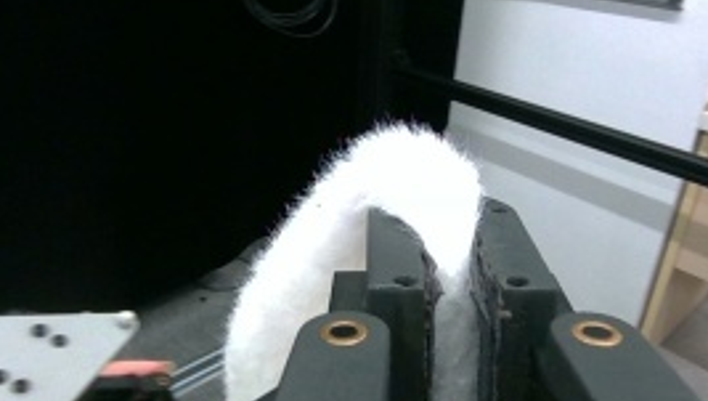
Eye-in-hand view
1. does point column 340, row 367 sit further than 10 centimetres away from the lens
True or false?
False.
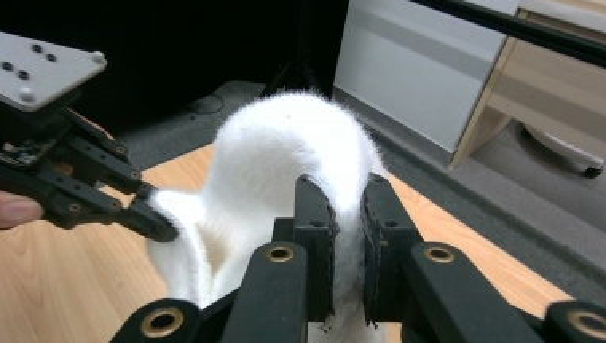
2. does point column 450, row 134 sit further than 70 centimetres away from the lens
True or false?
True.
